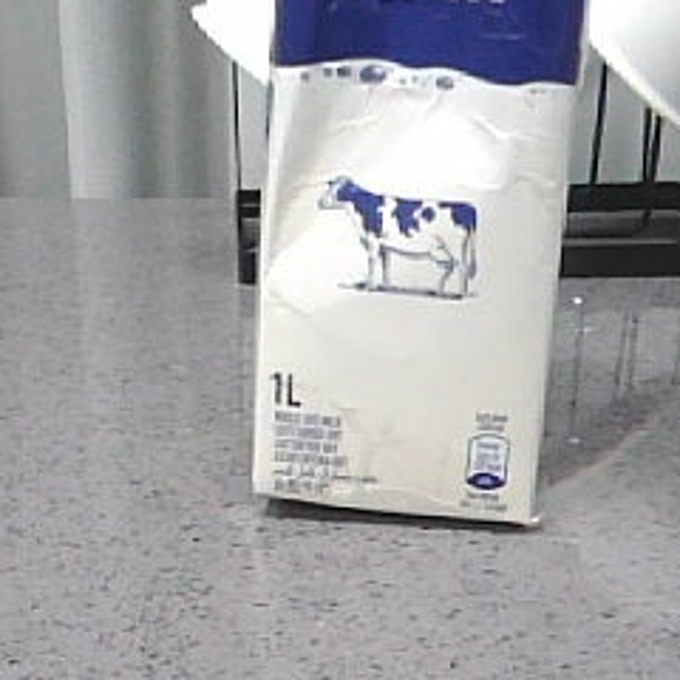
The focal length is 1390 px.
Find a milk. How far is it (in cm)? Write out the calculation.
Location: (423, 75)
Edges: (264, 207), (558, 228)
Size in the image = √((558 - 264)² + (228 - 207)²) = 295 px
Physical size ≈ 7.0 cm
Distance = focal length × physical size / size in the image = 1390 × 7.0 / 295 = 33.0 cm
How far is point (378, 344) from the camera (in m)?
0.344
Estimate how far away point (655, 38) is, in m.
0.529
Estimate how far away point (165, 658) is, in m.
0.307
